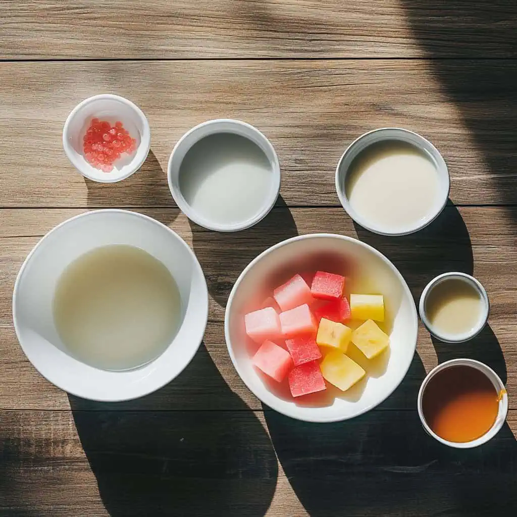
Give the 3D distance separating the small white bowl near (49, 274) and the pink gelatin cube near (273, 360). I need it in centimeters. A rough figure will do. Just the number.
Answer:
20
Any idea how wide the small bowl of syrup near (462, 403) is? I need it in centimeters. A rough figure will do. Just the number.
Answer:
8
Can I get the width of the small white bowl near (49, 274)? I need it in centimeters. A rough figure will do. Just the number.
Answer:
16
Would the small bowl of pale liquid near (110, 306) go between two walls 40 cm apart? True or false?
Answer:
True.
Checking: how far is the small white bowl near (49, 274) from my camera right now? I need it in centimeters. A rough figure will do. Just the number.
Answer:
68
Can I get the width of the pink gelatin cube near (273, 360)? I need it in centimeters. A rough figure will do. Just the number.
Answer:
3
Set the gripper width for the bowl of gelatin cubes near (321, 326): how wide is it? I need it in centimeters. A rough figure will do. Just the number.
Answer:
16
